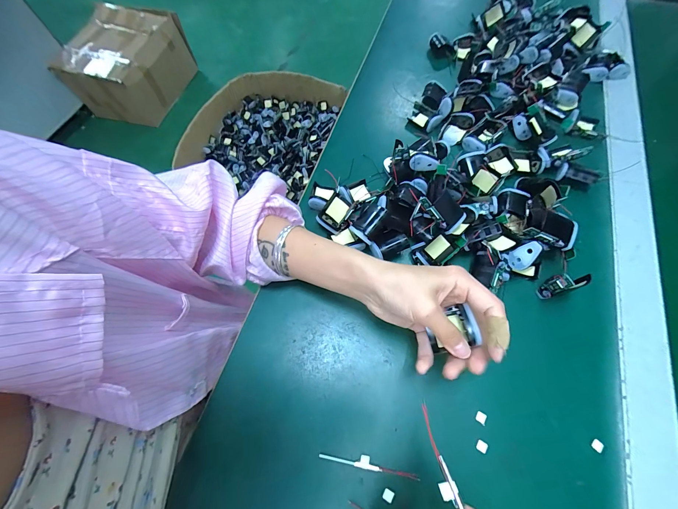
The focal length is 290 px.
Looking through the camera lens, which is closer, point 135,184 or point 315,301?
point 135,184

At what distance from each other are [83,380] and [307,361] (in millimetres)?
191

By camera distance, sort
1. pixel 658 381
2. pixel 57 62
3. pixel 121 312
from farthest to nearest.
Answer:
pixel 57 62
pixel 658 381
pixel 121 312

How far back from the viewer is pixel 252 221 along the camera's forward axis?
304 millimetres

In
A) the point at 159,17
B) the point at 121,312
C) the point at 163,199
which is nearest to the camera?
the point at 121,312

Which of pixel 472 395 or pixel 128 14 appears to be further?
pixel 128 14

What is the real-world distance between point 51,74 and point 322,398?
2008 millimetres

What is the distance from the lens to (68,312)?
168 millimetres

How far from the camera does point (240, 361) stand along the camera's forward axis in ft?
1.05

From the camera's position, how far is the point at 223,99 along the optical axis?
120.1 cm

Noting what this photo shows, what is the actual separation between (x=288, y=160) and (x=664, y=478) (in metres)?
1.07

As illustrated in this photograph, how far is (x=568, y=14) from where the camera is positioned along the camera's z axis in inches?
18.76

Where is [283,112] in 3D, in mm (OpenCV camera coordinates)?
(-216, -557, 1131)

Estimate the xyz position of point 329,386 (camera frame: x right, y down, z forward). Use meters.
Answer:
(-0.010, 0.139, 0.305)

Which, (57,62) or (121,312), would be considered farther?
(57,62)

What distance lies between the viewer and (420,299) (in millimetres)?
231

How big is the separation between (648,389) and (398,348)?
24.8cm

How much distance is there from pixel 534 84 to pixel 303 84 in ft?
2.92

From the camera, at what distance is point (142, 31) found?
154.8 centimetres

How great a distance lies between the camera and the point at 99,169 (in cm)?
23.5

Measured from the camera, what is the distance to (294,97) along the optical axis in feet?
3.80

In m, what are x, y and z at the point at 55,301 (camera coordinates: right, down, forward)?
(-0.159, 0.026, 0.162)

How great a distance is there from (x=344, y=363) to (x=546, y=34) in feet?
1.91
